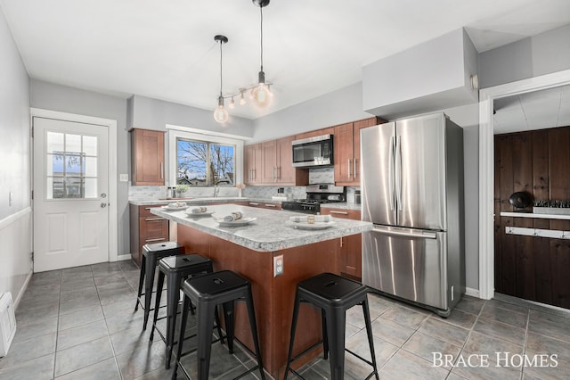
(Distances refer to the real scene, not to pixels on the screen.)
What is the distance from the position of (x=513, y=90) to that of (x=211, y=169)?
4.78 m

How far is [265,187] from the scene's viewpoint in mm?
5621

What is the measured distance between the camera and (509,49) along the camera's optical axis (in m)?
2.65

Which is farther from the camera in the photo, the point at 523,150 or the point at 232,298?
the point at 523,150

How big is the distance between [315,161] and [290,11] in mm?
2224

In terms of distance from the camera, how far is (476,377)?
1618mm

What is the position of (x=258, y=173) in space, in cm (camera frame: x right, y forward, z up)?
(-54, 540, 34)

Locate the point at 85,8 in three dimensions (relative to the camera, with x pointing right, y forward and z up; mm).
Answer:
(-1659, 2164, 1503)

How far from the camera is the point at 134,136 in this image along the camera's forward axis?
13.9 feet

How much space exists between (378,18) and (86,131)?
4257mm

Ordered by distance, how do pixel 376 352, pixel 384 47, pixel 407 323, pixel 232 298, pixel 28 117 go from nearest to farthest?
pixel 232 298 → pixel 376 352 → pixel 407 323 → pixel 384 47 → pixel 28 117

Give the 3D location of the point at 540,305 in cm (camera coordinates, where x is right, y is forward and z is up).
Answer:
(255, 261, -115)

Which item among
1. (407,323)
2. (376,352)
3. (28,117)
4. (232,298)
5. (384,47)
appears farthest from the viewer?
(28,117)

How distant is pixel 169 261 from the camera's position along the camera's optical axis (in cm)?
193

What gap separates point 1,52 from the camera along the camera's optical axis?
2160mm

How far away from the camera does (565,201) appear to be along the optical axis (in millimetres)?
3559

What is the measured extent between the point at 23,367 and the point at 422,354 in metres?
2.69

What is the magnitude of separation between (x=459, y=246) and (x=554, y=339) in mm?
912

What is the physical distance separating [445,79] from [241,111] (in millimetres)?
3624

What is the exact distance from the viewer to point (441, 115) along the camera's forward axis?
2387 millimetres

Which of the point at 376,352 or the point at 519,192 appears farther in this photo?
the point at 519,192

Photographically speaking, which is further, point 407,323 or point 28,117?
point 28,117

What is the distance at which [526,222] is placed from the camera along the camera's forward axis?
10.7 feet
